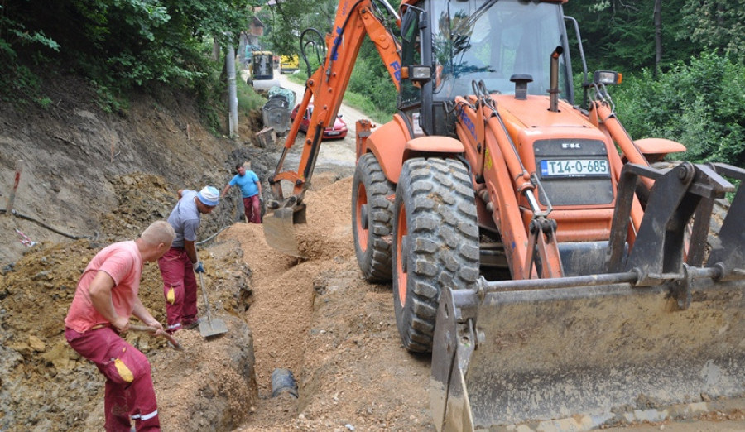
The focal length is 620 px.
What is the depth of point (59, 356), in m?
5.828
